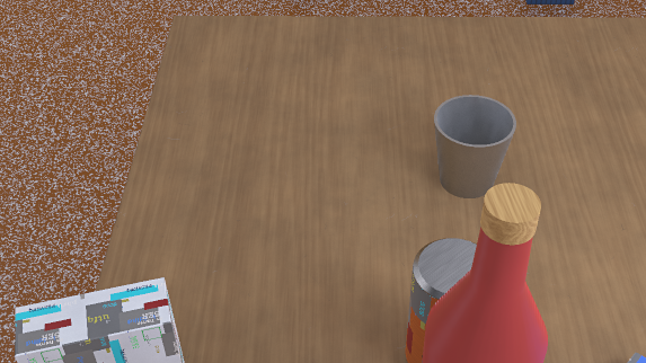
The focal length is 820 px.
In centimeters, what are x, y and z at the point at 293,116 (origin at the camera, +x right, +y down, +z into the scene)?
(-3.4, -7.6, 96.5)

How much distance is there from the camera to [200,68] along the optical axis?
3.403 ft

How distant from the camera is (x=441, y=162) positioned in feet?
2.780

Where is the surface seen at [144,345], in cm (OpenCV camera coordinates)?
(-11.6, 10.7, 54.0)

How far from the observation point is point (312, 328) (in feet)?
2.446

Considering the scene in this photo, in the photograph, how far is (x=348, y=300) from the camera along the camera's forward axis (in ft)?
2.519

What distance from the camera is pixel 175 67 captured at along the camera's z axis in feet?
3.411

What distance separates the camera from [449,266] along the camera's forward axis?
2.087ft

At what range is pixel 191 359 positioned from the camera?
0.725 m

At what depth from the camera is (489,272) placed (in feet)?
1.491
